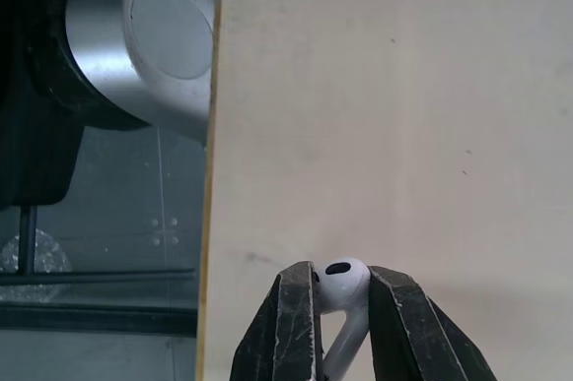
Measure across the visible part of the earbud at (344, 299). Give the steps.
Actual size ≈ 2.8 cm
Edge pixels: (342, 259), (348, 370)
Size in pixels = sqrt((348 - 342)^2 + (370 - 259)^2) = 111 px
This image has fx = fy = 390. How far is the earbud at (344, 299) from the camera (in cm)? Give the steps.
Distance from the camera = focal length * actual size / size in pixels = 390 * 2.8 / 111 = 9.8 cm
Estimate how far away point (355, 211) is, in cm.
10.2
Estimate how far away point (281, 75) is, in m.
0.10
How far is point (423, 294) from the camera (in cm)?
7.9
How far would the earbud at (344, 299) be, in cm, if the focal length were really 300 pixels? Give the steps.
Distance from the camera = focal length * actual size / size in pixels = 300 * 2.8 / 111 = 7.6 cm
